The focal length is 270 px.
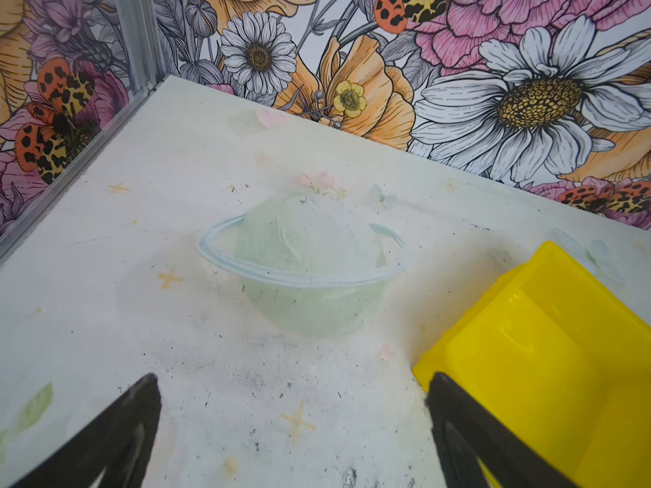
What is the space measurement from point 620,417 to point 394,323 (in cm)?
24.2

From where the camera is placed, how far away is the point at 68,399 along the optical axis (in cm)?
20.5

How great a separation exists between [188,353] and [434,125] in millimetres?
484

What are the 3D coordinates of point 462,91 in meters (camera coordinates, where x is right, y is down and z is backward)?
(0.209, -0.221, -0.439)

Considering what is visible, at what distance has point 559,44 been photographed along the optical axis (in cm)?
38.6

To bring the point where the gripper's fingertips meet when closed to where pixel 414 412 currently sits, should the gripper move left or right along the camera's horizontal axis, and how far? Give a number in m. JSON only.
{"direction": "right", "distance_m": 0.094}

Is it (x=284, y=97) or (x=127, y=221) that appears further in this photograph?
(x=284, y=97)

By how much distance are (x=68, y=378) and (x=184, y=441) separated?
0.110 m

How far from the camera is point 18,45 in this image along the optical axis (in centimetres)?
24.5

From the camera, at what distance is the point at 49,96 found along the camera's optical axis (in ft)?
0.950

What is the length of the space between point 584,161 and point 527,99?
0.530 ft

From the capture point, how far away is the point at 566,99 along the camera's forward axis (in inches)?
16.97

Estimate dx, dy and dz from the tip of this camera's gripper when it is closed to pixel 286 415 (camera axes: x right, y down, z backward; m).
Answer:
(-0.026, 0.095, -0.150)

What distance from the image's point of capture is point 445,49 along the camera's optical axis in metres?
0.404

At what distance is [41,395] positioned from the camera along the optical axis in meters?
0.201

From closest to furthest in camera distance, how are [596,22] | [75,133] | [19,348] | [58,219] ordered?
[19,348], [58,219], [75,133], [596,22]

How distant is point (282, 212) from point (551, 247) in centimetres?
33.1

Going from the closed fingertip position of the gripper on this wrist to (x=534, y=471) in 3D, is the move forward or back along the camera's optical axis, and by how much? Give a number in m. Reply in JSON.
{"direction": "back", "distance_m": 0.031}

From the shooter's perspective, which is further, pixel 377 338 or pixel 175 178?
pixel 175 178

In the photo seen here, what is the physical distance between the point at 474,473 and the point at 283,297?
0.767ft

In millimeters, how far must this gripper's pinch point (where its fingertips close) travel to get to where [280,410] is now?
179

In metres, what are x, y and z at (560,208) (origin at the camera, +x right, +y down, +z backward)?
(0.415, -0.062, -0.532)

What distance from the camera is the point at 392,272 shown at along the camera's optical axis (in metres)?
0.360

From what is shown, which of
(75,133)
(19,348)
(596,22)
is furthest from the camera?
(596,22)

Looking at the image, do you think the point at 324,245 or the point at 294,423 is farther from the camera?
the point at 324,245

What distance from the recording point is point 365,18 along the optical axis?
0.388 meters

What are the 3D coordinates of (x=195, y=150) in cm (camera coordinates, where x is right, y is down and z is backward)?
(-18.8, -12.7, -37.6)
